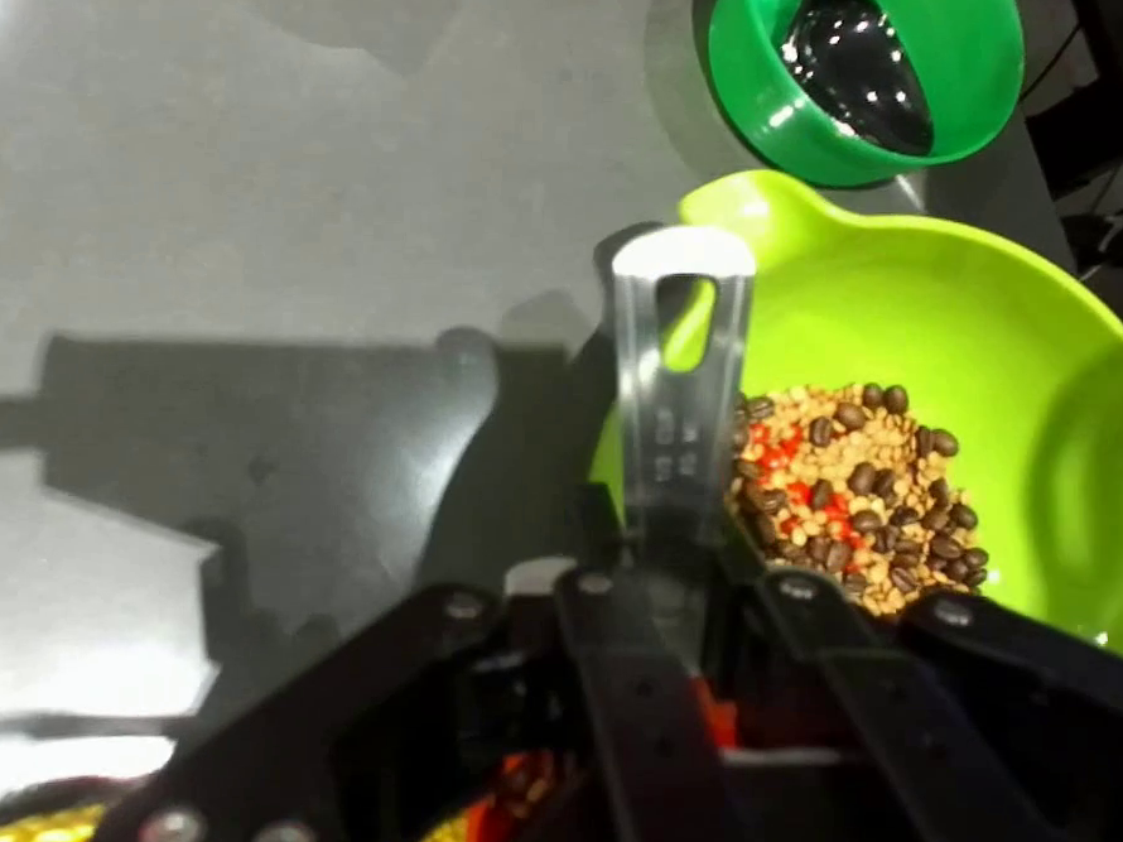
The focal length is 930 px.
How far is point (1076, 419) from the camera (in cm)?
29.9
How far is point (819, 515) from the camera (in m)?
0.322
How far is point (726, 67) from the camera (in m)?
0.347
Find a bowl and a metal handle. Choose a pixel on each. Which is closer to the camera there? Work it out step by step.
Bowl: at (905, 301), depth ≈ 30.4 cm
Metal handle: at (675, 405), depth ≈ 14.1 cm
Compare the depths: 14.1 < 30.4
Answer: metal handle
